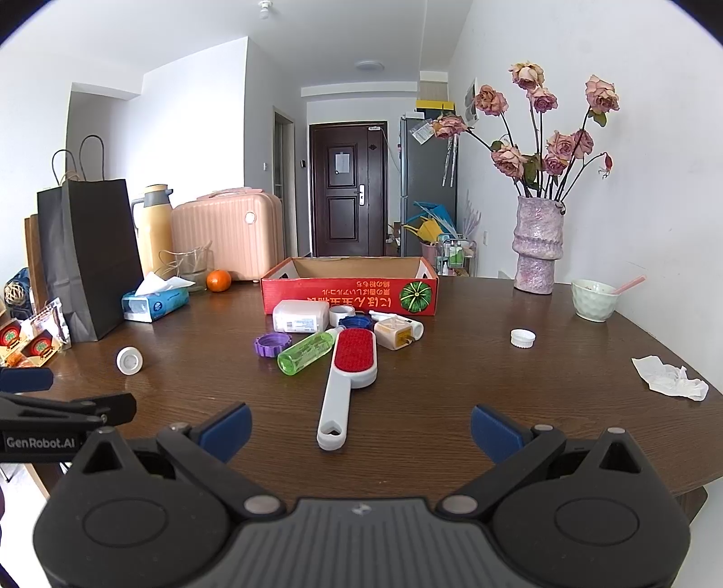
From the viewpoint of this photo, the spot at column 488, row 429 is 11.5 centimeters away.
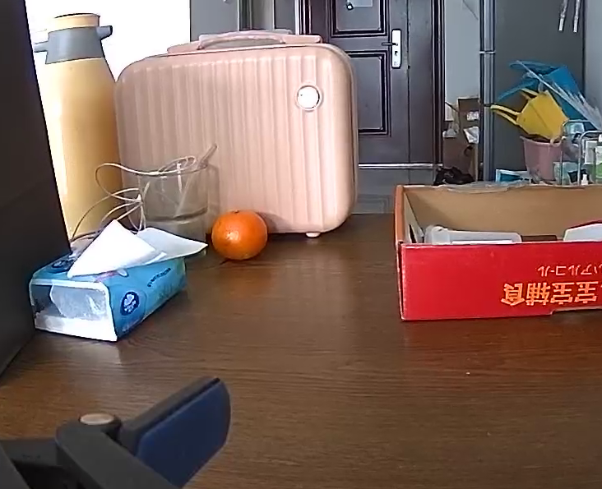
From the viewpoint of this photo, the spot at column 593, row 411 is 36.2 centimeters away.
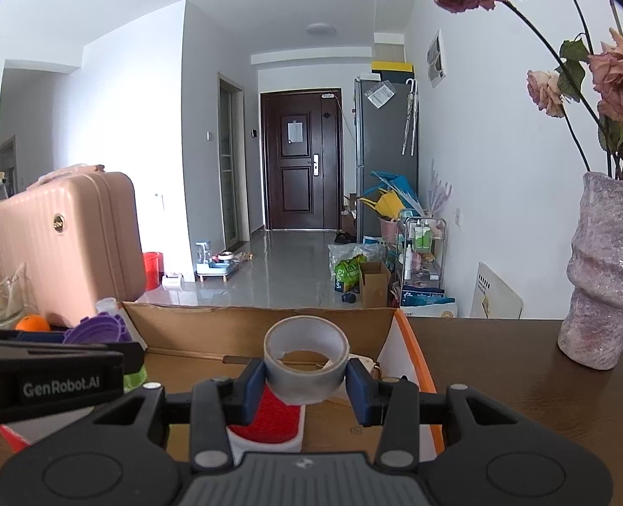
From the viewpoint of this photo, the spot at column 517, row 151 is 89.4 centimeters away.
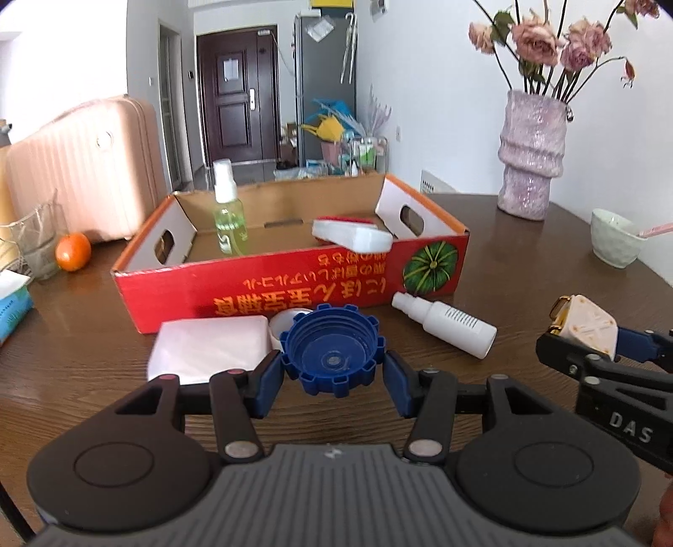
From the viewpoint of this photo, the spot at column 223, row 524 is 3.7 centimeters away.
